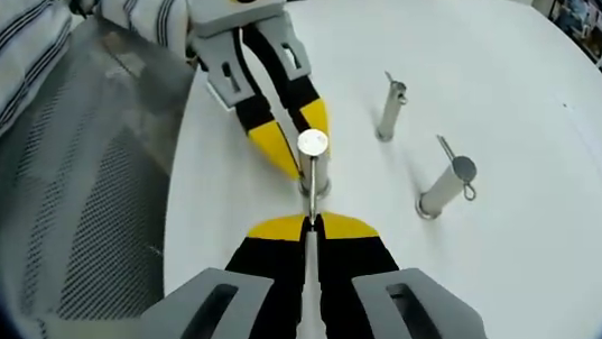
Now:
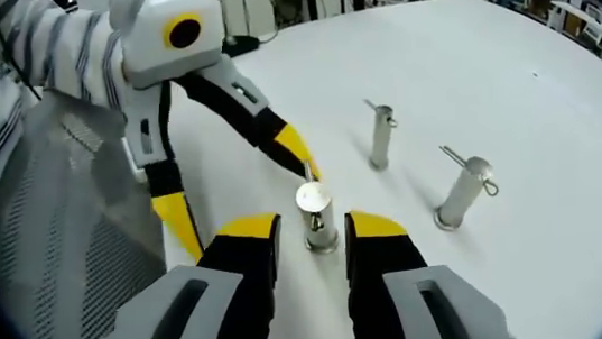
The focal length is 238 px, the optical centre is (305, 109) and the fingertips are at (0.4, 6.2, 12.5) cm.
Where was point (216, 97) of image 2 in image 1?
[264, 49]
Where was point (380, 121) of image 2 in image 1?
[393, 96]
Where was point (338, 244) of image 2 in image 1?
[328, 193]
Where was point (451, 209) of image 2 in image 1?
[432, 199]
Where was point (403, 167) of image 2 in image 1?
[403, 145]
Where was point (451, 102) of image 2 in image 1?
[470, 98]
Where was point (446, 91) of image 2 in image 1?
[470, 87]
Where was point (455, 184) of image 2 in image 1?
[441, 176]
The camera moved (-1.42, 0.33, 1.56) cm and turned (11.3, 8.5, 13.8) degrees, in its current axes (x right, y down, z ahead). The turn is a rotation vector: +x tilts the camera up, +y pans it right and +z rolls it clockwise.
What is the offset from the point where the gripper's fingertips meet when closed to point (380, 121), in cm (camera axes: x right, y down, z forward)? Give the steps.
In image 1: (393, 96)
Lens distortion: small
Corrected for the turn = (393, 96) rotated by (-11.3, -8.5, -13.8) degrees = (355, 127)
Disparity in x = 355 - 380 = -25 px
Pixels from centre = 355 - 305 = 50 px
Depth = (focal length · move right - pixels from centre · move ahead) / disparity = (238 · (-1.42) - 50 · 1.56) / (-25) = (-337.96 - 78) / (-25) = -415.96 / (-25) = 16.6 cm
Right of the camera ≈ 5.4 cm
Down from the camera ≈ 0.9 cm
From the fingertips = (right, down, depth) - fingertips = (5.4, 0.9, 16.6) - (0.4, 6.2, 12.5) = (5.0, -5.3, 4.1) cm
Would closing now pinch that exact spot? no
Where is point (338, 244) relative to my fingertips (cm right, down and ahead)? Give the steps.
In image 1: (328, 193)
Lens distortion: too large to triangulate
Estimated depth ≈ 15.3 cm
Right of the camera ≈ 2.4 cm
Down from the camera ≈ 9.9 cm
From the fingertips = (right, down, depth) - fingertips = (2.4, 9.9, 15.3) - (0.4, 6.2, 12.5) = (2.0, 3.7, 2.8) cm
Would closing now pinch that exact spot? no
